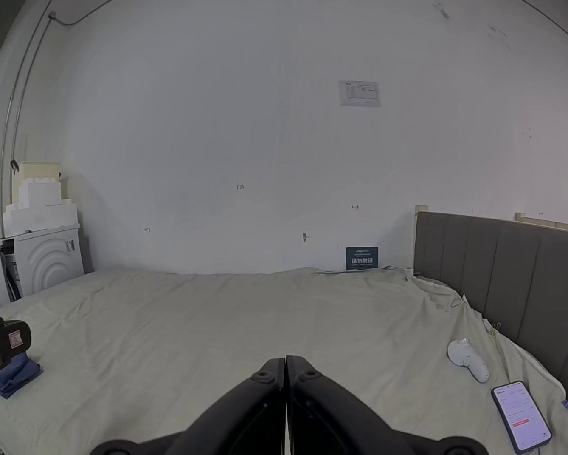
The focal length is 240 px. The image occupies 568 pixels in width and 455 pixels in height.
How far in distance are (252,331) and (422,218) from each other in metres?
0.921

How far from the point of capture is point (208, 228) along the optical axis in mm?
1330

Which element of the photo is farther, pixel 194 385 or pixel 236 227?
pixel 236 227

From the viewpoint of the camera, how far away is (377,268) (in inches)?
46.01

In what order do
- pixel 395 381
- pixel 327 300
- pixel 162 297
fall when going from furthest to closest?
pixel 162 297, pixel 327 300, pixel 395 381

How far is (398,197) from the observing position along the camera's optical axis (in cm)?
120.0

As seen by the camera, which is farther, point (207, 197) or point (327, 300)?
point (207, 197)

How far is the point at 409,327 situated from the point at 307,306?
340 mm

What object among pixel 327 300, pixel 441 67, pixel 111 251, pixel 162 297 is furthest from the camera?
pixel 111 251

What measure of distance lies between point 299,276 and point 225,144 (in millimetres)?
820

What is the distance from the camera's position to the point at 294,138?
1240mm

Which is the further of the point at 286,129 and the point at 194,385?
the point at 286,129

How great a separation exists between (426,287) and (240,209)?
984 mm

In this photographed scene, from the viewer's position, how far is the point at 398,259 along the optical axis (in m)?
1.223

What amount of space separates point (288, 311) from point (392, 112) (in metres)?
1.164

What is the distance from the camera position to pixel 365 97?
3.858ft

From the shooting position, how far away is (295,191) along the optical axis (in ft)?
4.147

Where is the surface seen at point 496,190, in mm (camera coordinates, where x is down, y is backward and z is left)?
(-271, -1105, -1302)

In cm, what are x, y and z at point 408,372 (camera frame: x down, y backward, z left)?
(28.9, -38.9, -25.6)

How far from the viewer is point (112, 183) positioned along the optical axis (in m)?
1.390

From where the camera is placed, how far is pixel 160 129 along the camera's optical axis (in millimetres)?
1318

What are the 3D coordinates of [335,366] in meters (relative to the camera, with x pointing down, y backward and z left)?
(0.293, -0.448, -0.110)

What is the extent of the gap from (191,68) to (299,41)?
674mm
